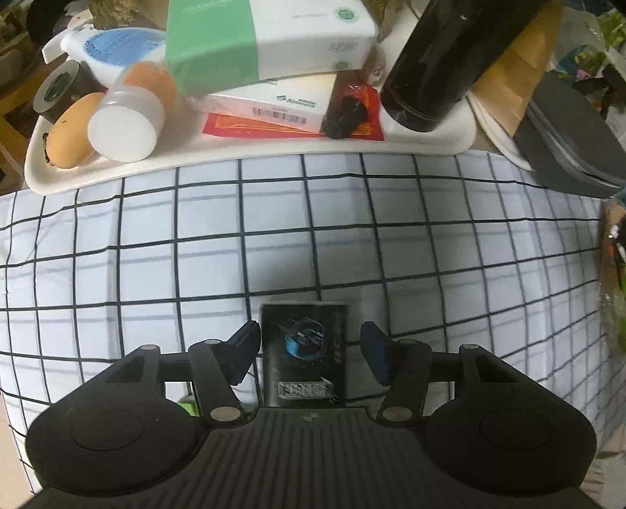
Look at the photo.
depth diff pixel (x=63, y=228) - pixel (x=225, y=456): 4.9 in
depth of pixel (x=117, y=142): 6.0 in
pixel (x=299, y=373) range from camera: 6.1 in
pixel (x=319, y=479) z distance from camera: 1.6 in
